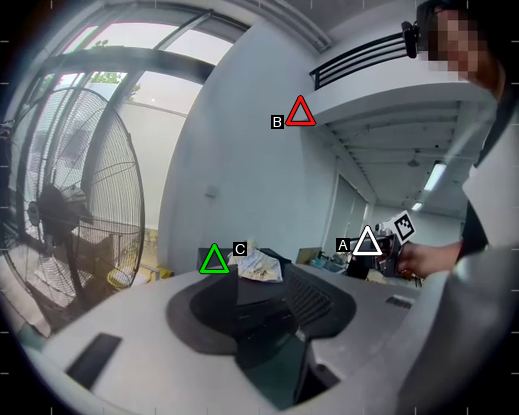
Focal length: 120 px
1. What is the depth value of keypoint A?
The depth of keypoint A is 23.1 cm.
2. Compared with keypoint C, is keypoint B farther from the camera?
Yes.
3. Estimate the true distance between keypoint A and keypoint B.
A string stretched from keypoint A to keypoint B would measure 181.8 cm.
